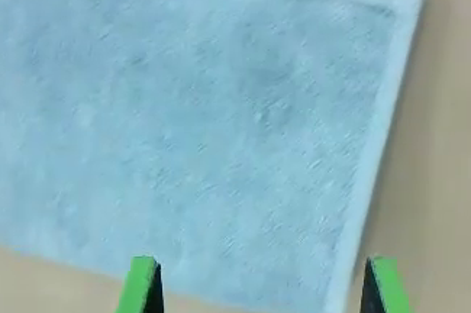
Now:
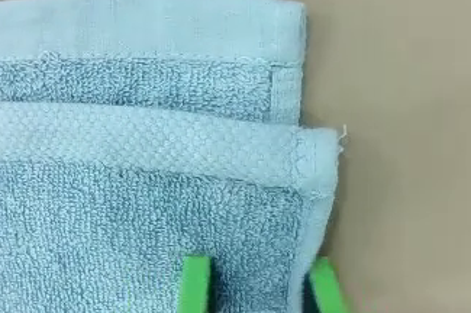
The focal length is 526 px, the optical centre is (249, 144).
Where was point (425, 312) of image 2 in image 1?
[470, 128]
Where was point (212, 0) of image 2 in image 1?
out of view
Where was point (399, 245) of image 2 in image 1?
[455, 68]
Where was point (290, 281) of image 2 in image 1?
[375, 83]
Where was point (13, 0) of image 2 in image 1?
out of view
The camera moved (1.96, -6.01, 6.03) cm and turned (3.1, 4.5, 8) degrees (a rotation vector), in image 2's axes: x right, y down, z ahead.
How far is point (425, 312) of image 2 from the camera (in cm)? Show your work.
In image 1: (470, 128)
Lens distortion: too large to triangulate
Estimated depth ≈ 15.4 cm
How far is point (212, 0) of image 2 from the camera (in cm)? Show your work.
In image 1: out of view, so can't triangulate
Estimated depth ≈ 13.7 cm
